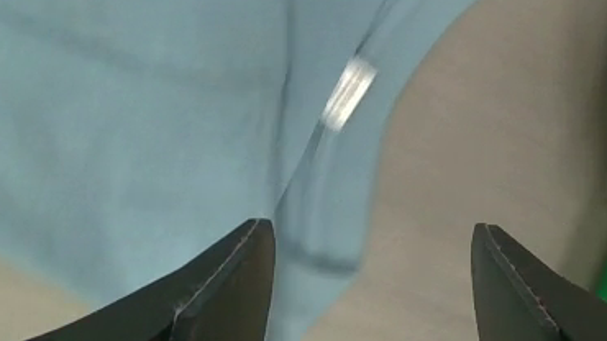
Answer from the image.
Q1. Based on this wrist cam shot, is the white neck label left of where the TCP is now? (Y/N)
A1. Y.

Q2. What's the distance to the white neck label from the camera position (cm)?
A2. 28.9

